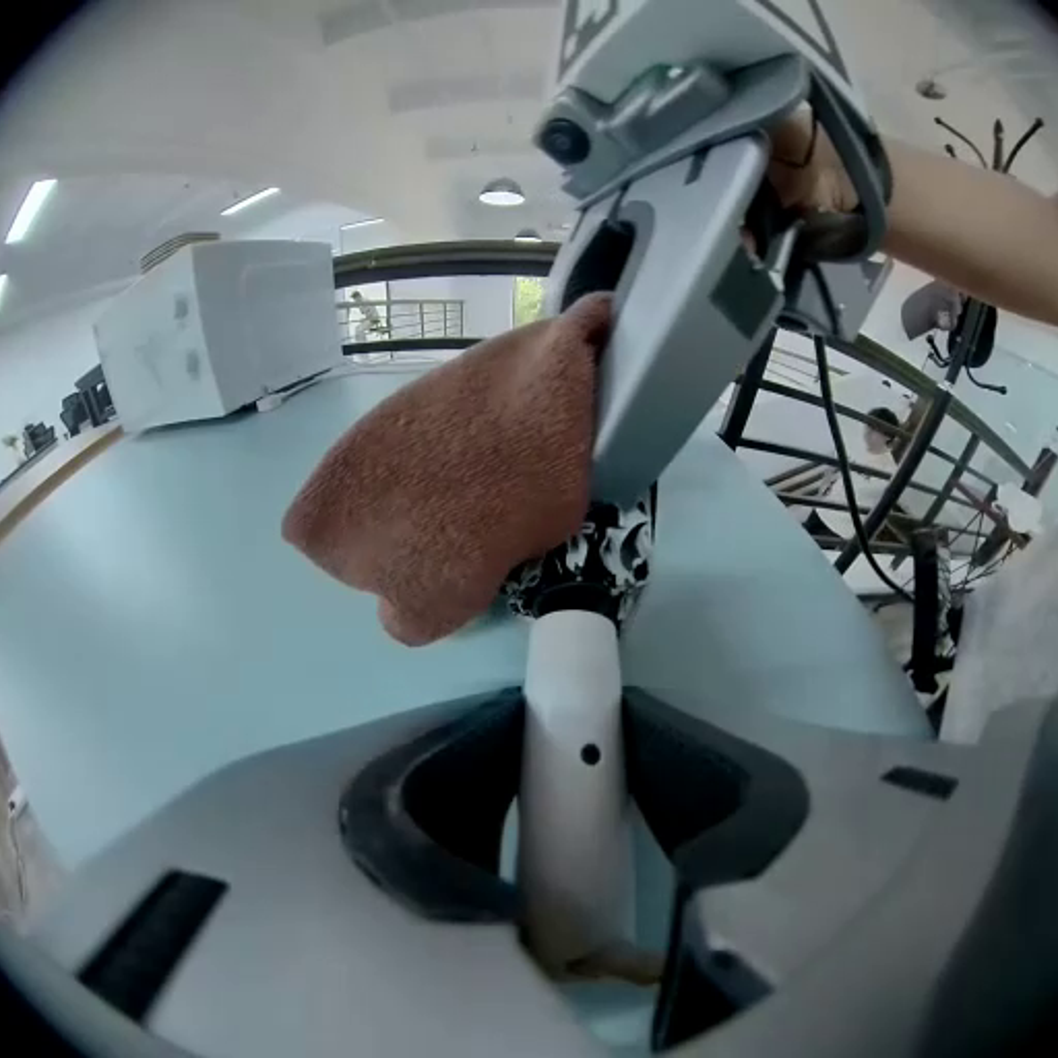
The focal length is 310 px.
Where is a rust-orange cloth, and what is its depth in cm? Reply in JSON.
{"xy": [461, 480], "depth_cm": 7.6}
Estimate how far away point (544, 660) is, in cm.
7.8
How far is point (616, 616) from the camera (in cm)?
9.2
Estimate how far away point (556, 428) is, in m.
0.073
